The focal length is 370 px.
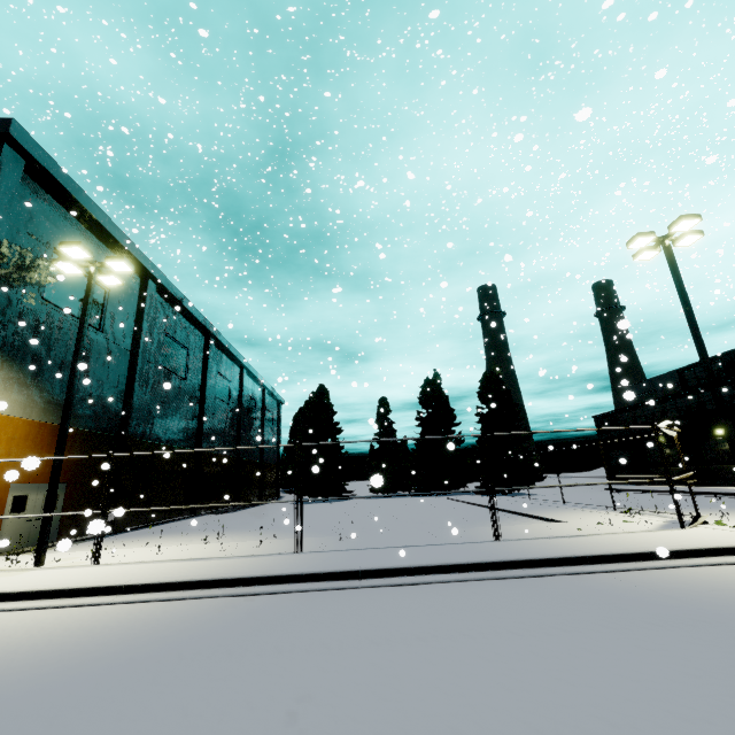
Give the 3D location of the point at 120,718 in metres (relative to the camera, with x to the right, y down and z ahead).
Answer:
(-2.42, 3.43, 3.60)

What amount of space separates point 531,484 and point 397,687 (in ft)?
118

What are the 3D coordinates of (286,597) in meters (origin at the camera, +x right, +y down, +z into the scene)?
(-1.57, 4.47, 7.13)

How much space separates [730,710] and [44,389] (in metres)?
21.5

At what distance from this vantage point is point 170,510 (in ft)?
85.0

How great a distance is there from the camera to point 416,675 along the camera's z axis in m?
4.04

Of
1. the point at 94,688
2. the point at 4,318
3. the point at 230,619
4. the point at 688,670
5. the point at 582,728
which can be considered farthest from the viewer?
the point at 4,318

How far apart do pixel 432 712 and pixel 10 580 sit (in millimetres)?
10774

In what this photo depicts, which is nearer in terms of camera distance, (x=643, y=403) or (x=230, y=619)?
(x=230, y=619)

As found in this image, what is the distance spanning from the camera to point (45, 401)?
1597cm

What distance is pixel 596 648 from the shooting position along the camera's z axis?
4.45 metres

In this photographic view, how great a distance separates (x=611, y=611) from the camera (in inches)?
219

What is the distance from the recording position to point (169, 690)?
4027mm

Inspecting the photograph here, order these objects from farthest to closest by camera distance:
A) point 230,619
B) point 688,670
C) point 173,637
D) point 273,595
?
1. point 273,595
2. point 230,619
3. point 173,637
4. point 688,670

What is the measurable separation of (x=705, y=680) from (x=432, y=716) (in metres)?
2.81

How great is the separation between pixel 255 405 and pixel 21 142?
37.3 metres

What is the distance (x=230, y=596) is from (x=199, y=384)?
27092 millimetres

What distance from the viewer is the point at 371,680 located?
4.02 m

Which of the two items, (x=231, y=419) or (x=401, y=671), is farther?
(x=231, y=419)

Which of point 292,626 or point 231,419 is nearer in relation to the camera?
point 292,626

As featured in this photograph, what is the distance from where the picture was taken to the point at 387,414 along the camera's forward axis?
143ft

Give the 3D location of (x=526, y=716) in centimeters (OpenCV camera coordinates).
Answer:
(142, 312, 329)

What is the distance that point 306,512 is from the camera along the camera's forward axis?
2603 cm
